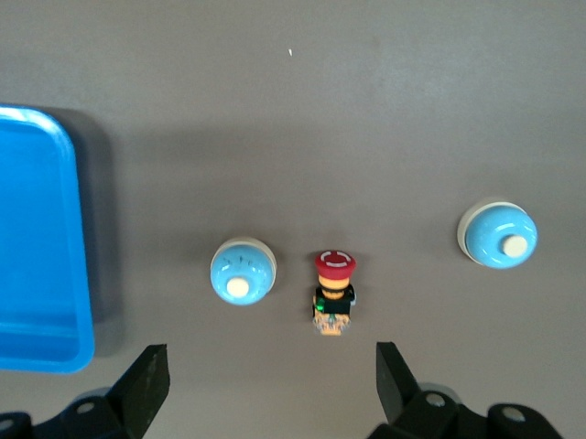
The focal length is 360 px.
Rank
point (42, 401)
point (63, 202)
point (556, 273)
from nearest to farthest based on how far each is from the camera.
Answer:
point (63, 202) < point (556, 273) < point (42, 401)

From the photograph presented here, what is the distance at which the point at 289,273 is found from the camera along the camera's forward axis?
35.8 centimetres

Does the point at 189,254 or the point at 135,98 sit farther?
the point at 189,254

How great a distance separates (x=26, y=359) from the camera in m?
0.36

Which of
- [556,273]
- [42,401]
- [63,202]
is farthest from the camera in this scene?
[42,401]

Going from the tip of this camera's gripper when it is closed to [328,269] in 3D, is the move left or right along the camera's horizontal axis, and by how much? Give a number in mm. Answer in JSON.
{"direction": "right", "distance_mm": 41}

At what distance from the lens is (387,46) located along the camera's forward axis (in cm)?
29.4

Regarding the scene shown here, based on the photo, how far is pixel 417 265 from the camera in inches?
13.90

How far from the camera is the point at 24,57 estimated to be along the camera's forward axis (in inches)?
11.94

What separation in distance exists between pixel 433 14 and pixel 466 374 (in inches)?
14.30

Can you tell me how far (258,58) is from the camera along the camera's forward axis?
29.9cm

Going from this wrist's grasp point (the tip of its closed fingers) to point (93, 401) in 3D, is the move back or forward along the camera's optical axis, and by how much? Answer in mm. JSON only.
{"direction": "back", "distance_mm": 58}

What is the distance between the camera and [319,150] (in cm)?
32.1

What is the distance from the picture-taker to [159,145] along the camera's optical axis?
323mm

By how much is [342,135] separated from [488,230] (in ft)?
0.50

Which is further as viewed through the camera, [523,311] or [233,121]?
[523,311]

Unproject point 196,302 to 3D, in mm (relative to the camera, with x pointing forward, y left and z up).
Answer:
(371, 103, -85)

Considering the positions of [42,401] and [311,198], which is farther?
[42,401]

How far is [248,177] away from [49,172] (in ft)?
0.61

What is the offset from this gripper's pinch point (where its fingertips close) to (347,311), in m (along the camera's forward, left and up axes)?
(0.174, -0.061, -0.027)

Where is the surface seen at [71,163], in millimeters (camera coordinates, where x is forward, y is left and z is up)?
(298, 189, 49)

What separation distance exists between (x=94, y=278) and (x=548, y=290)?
46.6 cm

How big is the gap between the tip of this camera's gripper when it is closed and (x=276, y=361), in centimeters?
24.6

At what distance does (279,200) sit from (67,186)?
0.18 meters

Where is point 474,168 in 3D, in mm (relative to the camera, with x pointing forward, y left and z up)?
(323, -165, 48)

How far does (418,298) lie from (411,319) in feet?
0.08

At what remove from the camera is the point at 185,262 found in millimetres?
357
